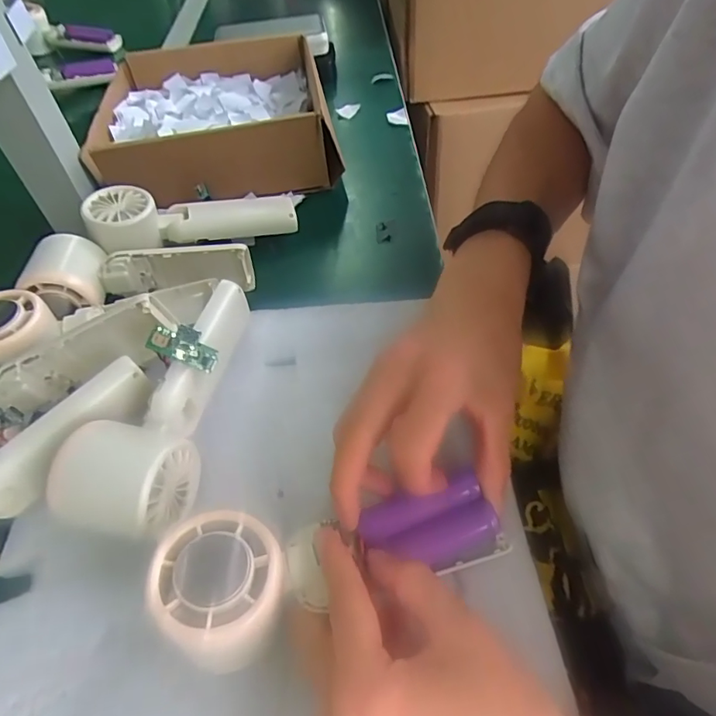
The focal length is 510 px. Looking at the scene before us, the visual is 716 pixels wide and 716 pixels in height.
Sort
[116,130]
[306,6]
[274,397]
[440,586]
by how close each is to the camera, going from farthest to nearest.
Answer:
[306,6], [116,130], [274,397], [440,586]

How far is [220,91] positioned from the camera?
21.15 inches

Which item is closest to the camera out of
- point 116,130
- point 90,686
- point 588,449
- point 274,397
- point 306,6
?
point 90,686

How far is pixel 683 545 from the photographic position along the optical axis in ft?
0.778

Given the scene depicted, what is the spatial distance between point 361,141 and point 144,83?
0.825 ft

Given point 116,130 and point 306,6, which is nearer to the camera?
point 116,130

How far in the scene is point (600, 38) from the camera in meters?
0.311

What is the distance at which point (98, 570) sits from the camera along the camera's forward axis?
26.3cm

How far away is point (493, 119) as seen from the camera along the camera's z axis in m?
0.736

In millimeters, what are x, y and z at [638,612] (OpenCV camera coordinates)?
(151, 137, 274)

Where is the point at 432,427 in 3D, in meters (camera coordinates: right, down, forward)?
(0.032, 0.030, 0.223)

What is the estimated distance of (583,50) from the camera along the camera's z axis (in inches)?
12.89

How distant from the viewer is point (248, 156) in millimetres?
444

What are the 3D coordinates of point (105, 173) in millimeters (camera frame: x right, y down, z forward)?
(-217, -158, 435)

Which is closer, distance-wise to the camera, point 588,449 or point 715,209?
point 715,209

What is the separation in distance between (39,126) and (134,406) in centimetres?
24.9

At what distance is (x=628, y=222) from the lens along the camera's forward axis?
279 millimetres

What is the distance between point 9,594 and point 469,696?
0.237 m

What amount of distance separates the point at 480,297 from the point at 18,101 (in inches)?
14.11

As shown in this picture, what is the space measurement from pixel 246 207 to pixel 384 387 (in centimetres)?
27.0

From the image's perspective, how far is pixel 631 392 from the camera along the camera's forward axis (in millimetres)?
268

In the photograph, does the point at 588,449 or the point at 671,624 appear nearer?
the point at 671,624

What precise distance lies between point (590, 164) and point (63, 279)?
0.378 m
